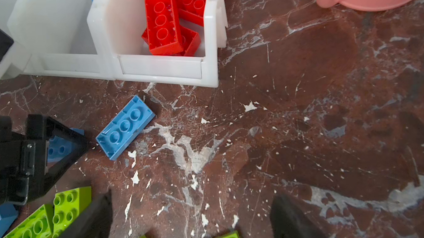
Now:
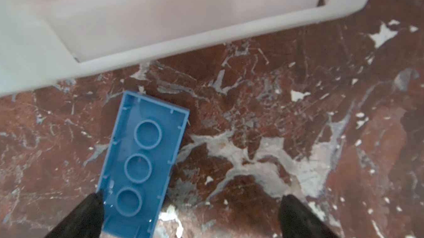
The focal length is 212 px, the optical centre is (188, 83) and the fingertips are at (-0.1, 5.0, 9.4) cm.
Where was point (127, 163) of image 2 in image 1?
[122, 122]
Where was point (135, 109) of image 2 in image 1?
[137, 101]
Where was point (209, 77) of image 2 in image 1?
[171, 100]
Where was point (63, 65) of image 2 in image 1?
[119, 73]
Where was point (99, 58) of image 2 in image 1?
[130, 74]
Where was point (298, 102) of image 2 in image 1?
[203, 124]
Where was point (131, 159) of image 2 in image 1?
[124, 121]
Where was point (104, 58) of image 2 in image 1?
[131, 75]
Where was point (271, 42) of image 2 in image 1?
[200, 94]
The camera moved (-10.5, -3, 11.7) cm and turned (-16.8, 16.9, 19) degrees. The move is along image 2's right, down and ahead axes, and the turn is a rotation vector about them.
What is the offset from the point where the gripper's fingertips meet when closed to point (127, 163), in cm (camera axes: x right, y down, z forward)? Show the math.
Same point in image 1: (122, 122)
Lens distortion: small
Without the rotation = (122, 122) rotated by (16.8, -16.9, -19) degrees = (57, 94)
Parallax in x = 57 - 127 = -70 px
Pixels from centre = 57 - 188 = -131 px
Depth = (focal length × move right - pixels from centre × move ahead) / parallax = (212 × (-10.5) - (-131) × 11.7) / (-70) = (-2226 - (-1532.7)) / (-70) = -693.3 / (-70) = 9.9 cm
Right of the camera ≈ -2.9 cm
Down from the camera ≈ 3.5 cm
Offset = (right, down, depth) - fingertips = (-2.9, 3.5, 9.9) - (-0.1, 5.0, 9.4) = (-2.8, -1.5, 0.5) cm
Would the fingertips close on that exact spot? maybe
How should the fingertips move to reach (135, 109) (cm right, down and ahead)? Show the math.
Same point in image 1: (137, 101)
Lens distortion: small
Without the rotation = (137, 101) rotated by (16.8, -16.9, -19) degrees = (63, 67)
Parallax in x = 63 - 135 = -72 px
Pixels from centre = 63 - 188 = -125 px
Depth = (focal length × move right - pixels from centre × move ahead) / parallax = (212 × (-10.5) - (-125) × 11.7) / (-72) = (-2226 - (-1462.5)) / (-72) = -763.5 / (-72) = 10.6 cm
Right of the camera = (x - centre x) × depth / focal length = (135 - 188) × 10.6 / 212 = -2.6 cm
Down from the camera = (y - centre y) × depth / focal length = (109 - 83) × 10.6 / 212 = 1.3 cm
Offset = (right, down, depth) - fingertips = (-2.6, 1.3, 10.6) - (-0.1, 5.0, 9.4) = (-2.5, -3.7, 1.2) cm
Would the fingertips close on that exact spot? no
